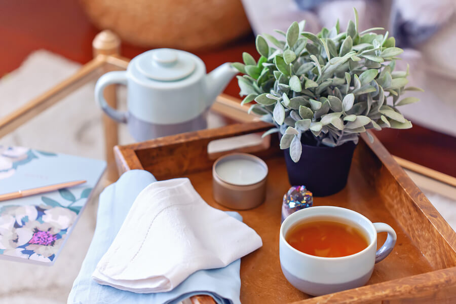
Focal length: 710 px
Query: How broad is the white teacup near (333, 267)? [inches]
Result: 5 in
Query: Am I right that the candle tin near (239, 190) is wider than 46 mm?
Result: yes
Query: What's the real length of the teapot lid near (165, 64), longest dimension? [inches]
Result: 3 in
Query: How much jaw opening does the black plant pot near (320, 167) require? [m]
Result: 0.08 m
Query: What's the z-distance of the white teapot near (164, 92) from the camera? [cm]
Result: 102 cm
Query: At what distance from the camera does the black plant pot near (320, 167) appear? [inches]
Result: 35 in
